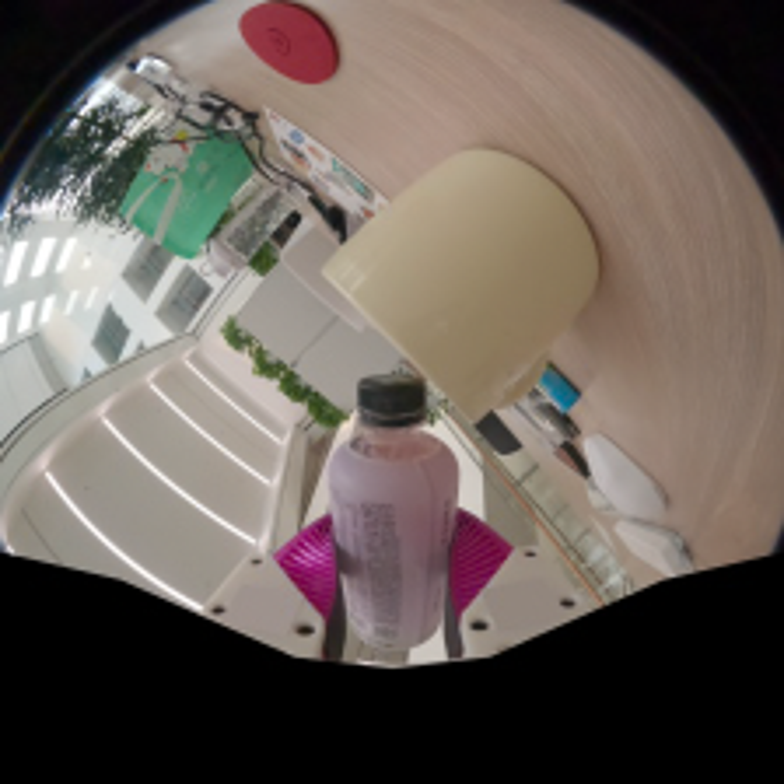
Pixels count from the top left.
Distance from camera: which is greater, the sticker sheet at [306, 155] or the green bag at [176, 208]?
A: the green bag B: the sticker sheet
A: the green bag
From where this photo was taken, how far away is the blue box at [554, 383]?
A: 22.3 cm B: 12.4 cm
A: 22.3 cm
